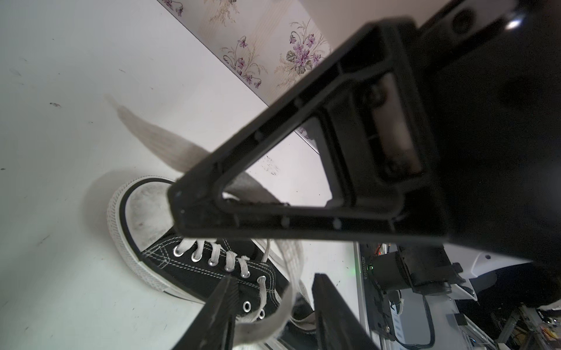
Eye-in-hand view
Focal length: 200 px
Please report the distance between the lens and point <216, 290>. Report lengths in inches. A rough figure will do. ~3 in
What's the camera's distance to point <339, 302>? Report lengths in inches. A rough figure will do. ~3 in
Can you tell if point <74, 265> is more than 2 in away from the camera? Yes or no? yes
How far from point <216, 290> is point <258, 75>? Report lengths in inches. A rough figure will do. ~21 in
